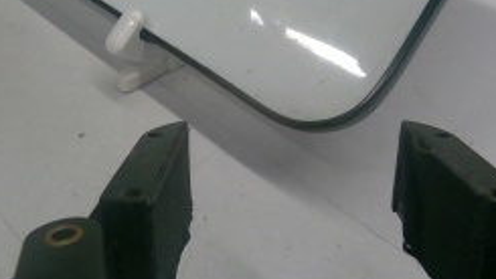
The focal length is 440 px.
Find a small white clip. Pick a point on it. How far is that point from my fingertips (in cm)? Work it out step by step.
Where the fingertips would meet: at (289, 156), depth ≈ 11.2 cm
Small white clip: at (148, 59), depth ≈ 21.2 cm
Ahead = object depth − fingertip depth = 21.2 − 11.2 = 10.0 cm
Right of the fingertips ≈ -6.0 cm
Down from the fingertips ≈ -4.1 cm
Straight-line distance = √(ahead² + right² + down²) = √(10.0² + (-6.0)² + (-4.1)²) = 12.4 cm
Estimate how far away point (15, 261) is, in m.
0.156
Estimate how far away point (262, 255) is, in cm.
16.0
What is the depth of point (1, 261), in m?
0.156
